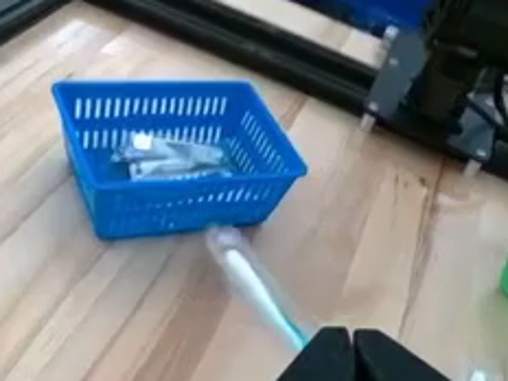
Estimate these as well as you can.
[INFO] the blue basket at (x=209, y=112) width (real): 15.7 centimeters
